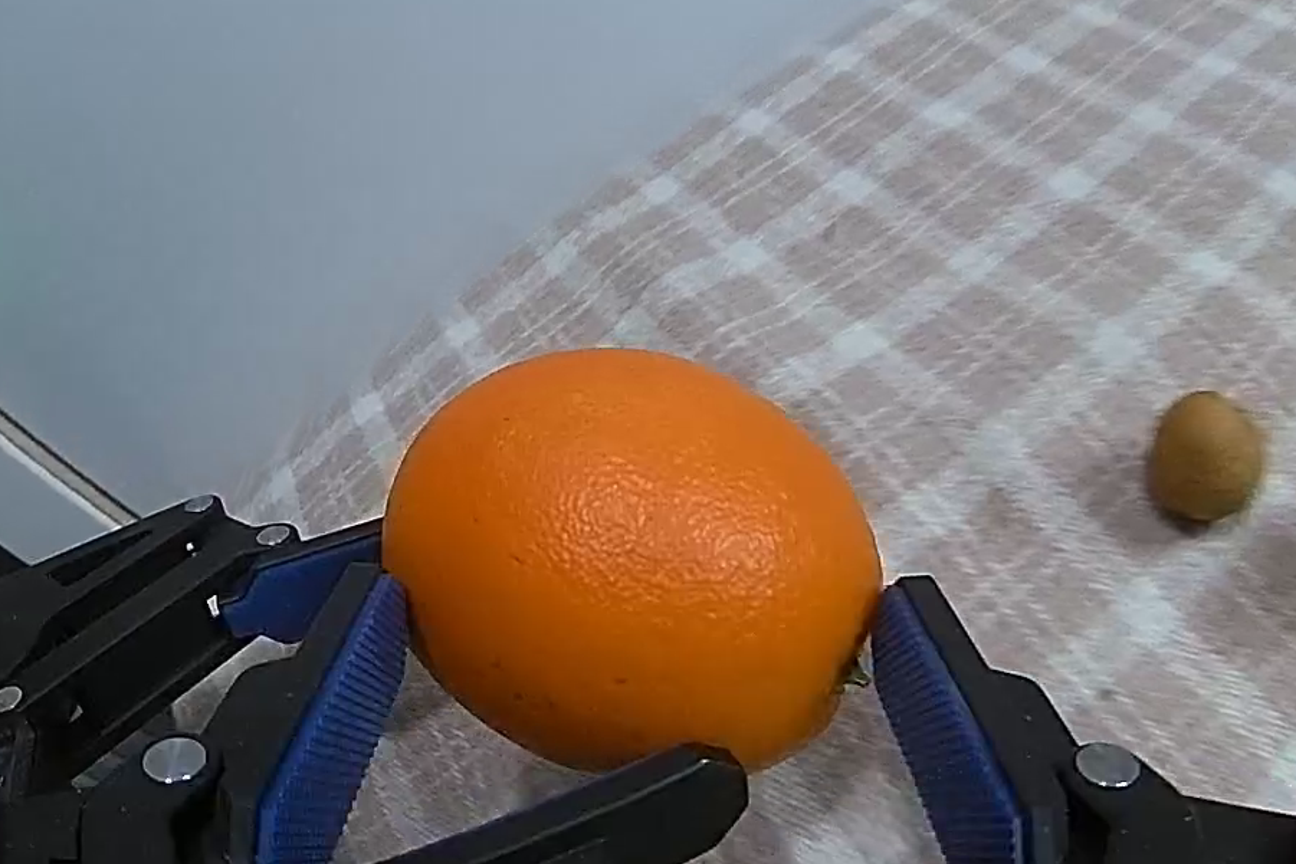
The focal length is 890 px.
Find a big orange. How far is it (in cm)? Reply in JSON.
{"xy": [627, 558], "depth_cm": 10.5}
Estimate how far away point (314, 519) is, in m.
0.256
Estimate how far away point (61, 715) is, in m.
0.120
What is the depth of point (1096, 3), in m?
0.260
